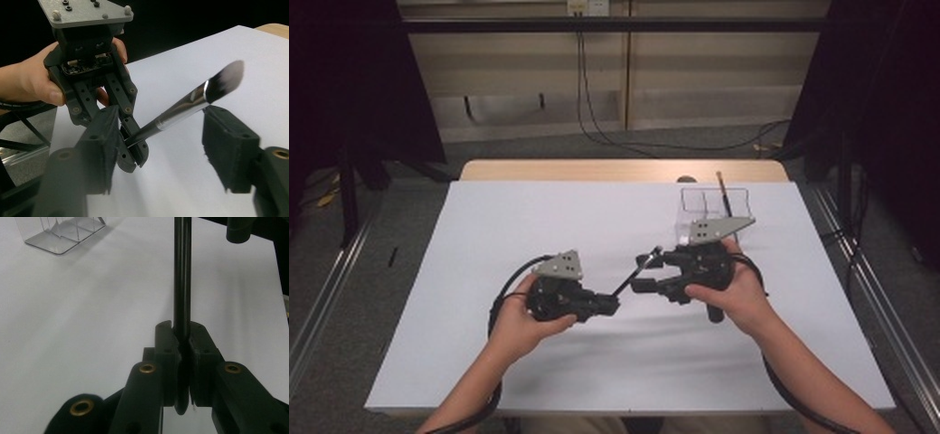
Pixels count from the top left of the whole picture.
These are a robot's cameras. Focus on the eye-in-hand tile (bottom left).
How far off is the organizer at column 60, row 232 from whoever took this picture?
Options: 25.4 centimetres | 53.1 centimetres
25.4 centimetres
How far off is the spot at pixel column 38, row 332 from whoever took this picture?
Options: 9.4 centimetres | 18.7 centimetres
18.7 centimetres
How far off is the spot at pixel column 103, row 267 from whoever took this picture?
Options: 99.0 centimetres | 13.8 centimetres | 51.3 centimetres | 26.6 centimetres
26.6 centimetres
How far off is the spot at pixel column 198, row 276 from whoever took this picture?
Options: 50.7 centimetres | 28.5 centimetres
28.5 centimetres
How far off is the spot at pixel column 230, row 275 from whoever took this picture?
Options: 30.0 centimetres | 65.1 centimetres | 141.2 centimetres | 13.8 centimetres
30.0 centimetres
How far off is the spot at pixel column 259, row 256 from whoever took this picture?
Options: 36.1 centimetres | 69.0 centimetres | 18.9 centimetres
36.1 centimetres
